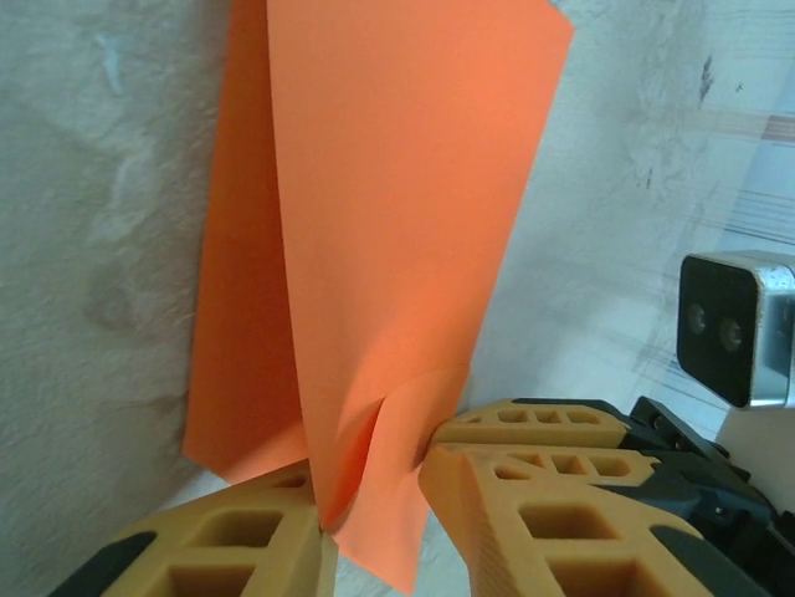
[request] Along the approach axis, how far is the paper seen at (x=398, y=199) ahead of the jaws?
[reply] ~3.5 cm
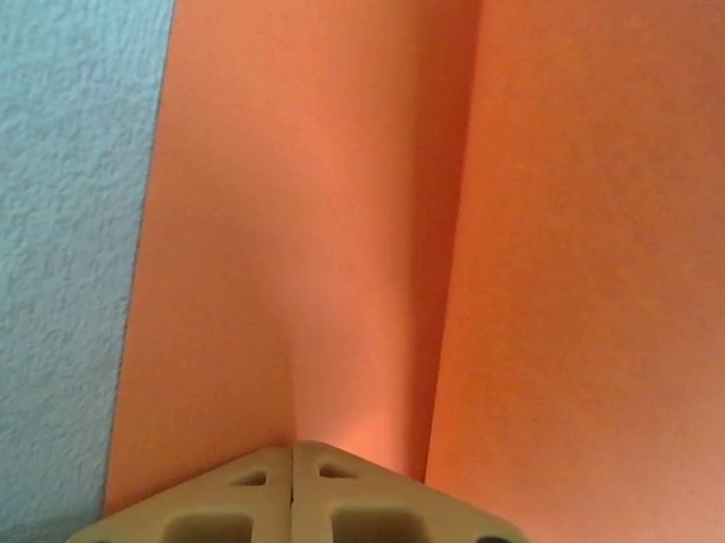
[request] Along the approach axis, how far is the paper seen at (x=304, y=201) ahead of the jaws?
[reply] ~0.7 cm
